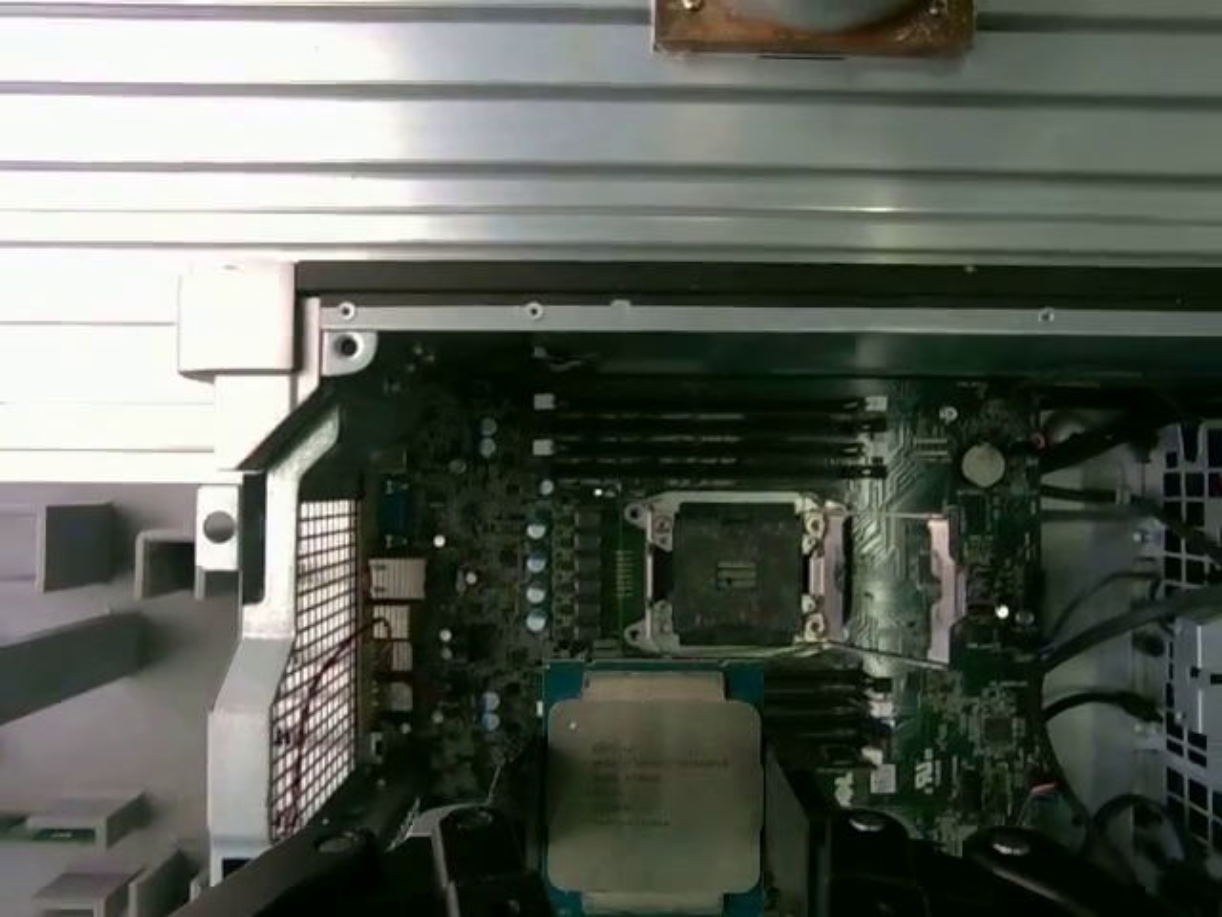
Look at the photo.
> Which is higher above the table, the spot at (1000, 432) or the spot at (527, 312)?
The spot at (527, 312) is higher.
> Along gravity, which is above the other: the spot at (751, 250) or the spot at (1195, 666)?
The spot at (1195, 666) is higher.
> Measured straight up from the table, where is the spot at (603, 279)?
It's 169mm up.
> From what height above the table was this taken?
The camera is at 367mm.
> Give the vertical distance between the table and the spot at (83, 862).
It's 0mm up.
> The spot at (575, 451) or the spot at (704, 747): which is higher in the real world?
The spot at (704, 747) is higher.
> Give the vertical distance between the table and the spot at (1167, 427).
It's 15mm up.
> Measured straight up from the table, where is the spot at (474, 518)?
It's 18mm up.
